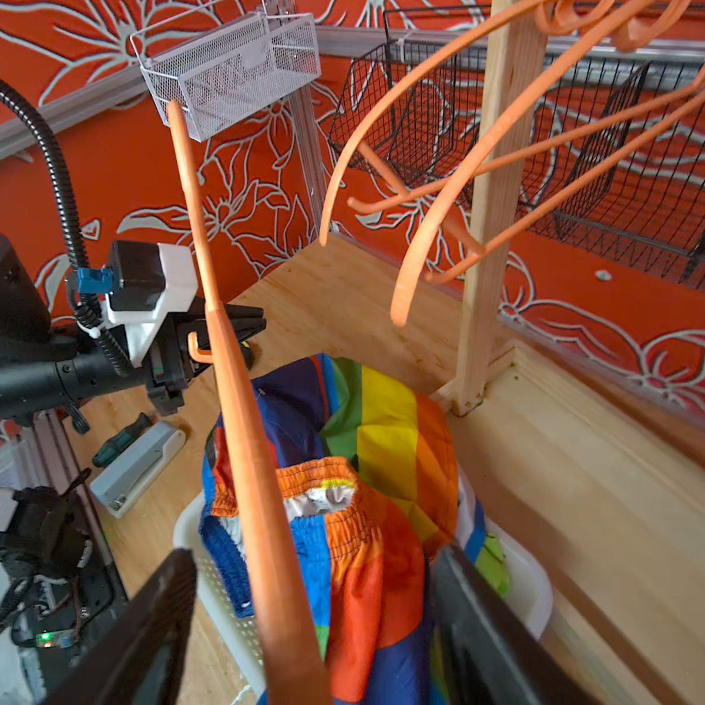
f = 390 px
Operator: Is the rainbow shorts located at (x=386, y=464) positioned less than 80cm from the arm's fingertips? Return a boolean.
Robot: True
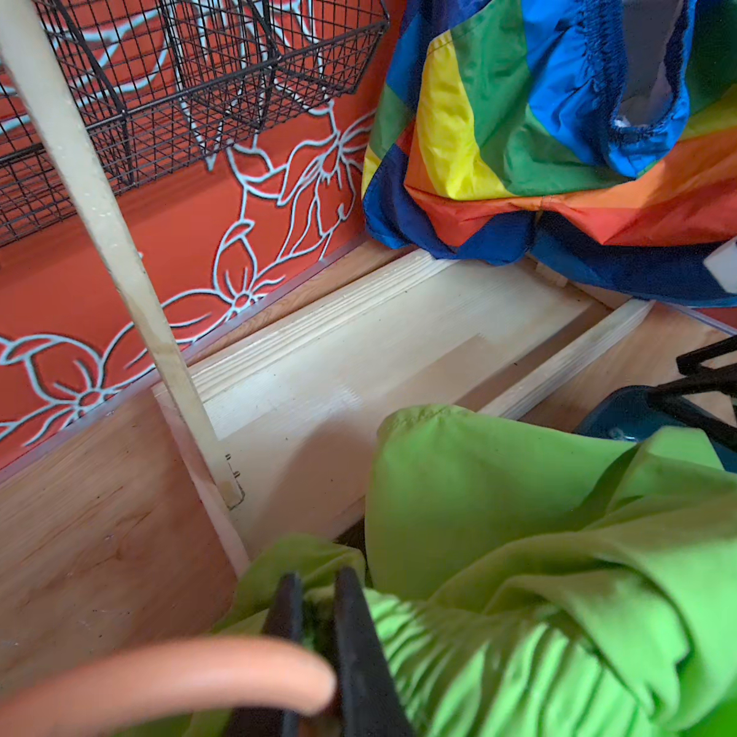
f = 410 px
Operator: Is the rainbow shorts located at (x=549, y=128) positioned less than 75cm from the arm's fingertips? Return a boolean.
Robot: True
